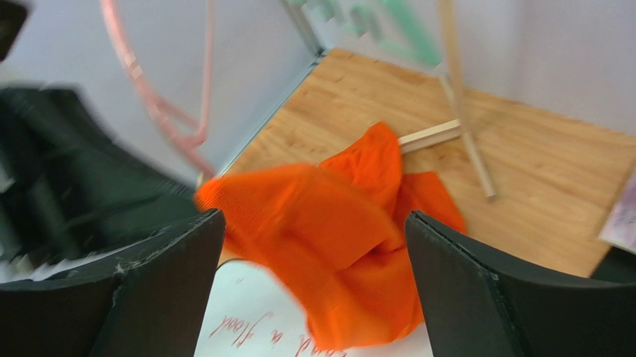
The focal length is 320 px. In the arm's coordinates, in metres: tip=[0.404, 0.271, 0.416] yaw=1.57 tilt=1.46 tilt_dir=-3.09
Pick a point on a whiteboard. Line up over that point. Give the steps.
Whiteboard: at (252, 327)
Going straight down, the gripper lands at: (430, 325)
Error right in the image ≈ -0.234 m
Error up in the image ≈ -0.004 m
Image right, in the arm's axes = (cos(yaw), sin(yaw)) = (cos(1.57), sin(1.57)) = (0.001, 1.000)
Image up, in the arm's axes = (-sin(yaw), cos(yaw)) = (-1.000, 0.001)
Move = error right * image right + error up * image up = -0.234 * (0.001, 1.000) + (-0.004) * (-1.000, 0.001) = (0.004, -0.234) m
Target = tip + move = (0.404, 0.271) + (0.004, -0.234) = (0.408, 0.037) m
Distance to move = sqrt(0.004^2 + (-0.234)^2) = 0.234 m
Lined up to begin with (within 0.02 m)? 0.234 >= 0.02, so no
